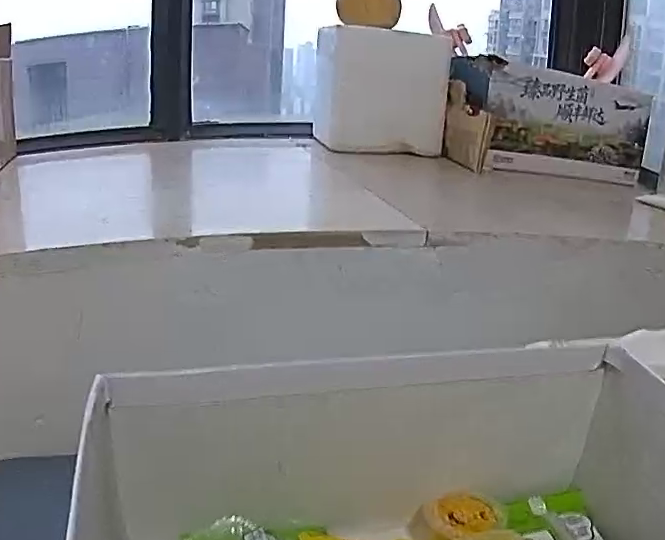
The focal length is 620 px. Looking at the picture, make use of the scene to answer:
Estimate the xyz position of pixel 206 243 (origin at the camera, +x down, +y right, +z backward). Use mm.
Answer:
(-21, -91, -443)

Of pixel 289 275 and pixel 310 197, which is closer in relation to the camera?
pixel 289 275

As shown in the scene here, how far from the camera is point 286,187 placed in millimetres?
613

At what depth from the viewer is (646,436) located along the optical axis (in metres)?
0.300

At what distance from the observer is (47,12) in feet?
2.758

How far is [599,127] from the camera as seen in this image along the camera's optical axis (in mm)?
847

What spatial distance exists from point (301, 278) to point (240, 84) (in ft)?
2.006

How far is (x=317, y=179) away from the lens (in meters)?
0.655

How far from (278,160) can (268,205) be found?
0.242m

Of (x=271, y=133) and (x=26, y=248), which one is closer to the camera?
(x=26, y=248)

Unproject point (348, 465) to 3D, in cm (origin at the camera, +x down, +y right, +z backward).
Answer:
(10.1, 0.9, -30.9)

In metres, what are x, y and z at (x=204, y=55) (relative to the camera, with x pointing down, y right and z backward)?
(-0.353, -0.199, -0.940)

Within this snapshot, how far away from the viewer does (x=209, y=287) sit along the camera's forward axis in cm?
45.0

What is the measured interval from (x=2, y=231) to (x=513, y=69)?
64.6 centimetres

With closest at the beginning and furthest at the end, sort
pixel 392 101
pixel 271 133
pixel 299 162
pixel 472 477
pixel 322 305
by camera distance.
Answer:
pixel 472 477 → pixel 322 305 → pixel 299 162 → pixel 392 101 → pixel 271 133

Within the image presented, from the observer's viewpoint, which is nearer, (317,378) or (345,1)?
(317,378)

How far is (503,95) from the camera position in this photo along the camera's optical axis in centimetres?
78.8

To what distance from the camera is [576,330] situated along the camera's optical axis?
558 mm

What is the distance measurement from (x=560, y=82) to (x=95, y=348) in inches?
27.54

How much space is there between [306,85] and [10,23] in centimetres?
48.9

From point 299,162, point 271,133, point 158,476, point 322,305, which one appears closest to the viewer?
point 158,476

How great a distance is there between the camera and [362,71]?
2.648ft

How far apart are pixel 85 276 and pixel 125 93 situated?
0.598m
